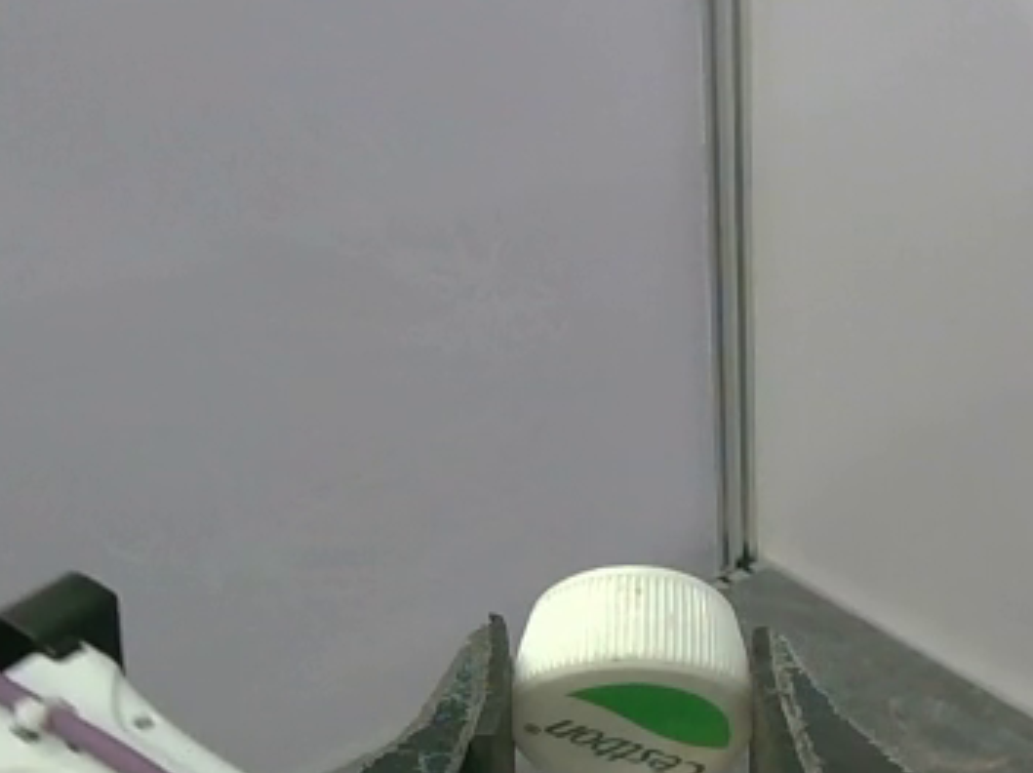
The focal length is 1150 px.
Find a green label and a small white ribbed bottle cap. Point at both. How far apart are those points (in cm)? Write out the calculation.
Green label: pixel (680, 715), depth: about 13.3 cm
Small white ribbed bottle cap: pixel (636, 657), depth: about 12.6 cm
Offset in the image plane: about 0.9 cm
Depth offset = 13.3 - 12.6 = 0.7 cm
Straight-line distance = sqrt(offset in the image plane^2 + depth offset^2) = sqrt(0.9^2 + 0.7^2) = 1.1 cm
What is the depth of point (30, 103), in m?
0.704
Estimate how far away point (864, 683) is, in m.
0.988
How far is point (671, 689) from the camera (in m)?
0.129
